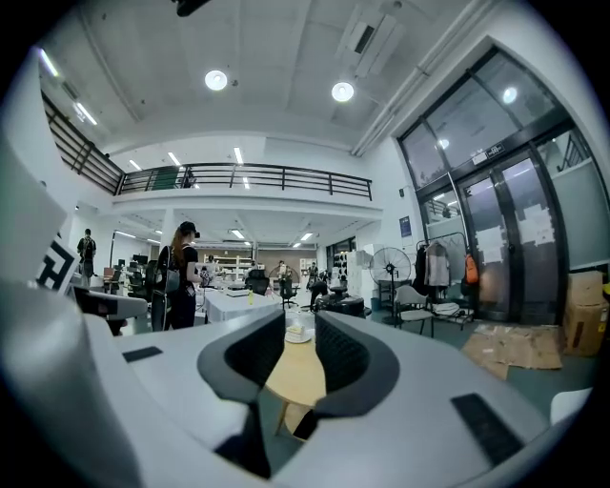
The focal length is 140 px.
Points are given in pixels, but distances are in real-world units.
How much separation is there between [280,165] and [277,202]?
1305 mm

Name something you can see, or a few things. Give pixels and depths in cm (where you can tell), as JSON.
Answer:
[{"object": "table", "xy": [295, 376]}, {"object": "cooker", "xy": [342, 305], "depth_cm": 55.2}]

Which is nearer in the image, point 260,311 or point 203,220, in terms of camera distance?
point 260,311

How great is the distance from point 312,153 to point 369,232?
294.3 centimetres

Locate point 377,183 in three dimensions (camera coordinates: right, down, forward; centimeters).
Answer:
(218.8, -169.9, 375.2)

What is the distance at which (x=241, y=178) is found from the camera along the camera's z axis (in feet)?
10.671

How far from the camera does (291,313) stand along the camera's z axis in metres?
3.837

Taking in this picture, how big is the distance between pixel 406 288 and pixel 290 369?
2.134 m

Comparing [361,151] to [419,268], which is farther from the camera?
[361,151]

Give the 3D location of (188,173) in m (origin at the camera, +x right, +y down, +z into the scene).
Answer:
(-2.967, -1.759, 2.947)

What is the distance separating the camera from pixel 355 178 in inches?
153.42

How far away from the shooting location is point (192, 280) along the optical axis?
1.179 m

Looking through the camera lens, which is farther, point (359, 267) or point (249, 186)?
point (359, 267)

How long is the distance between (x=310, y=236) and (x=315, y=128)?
12.099 ft

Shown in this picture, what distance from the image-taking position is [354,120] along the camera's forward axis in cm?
375.5

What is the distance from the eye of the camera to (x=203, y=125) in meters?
2.901

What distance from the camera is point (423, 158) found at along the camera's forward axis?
2.526 metres

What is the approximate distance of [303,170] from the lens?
11.733 ft
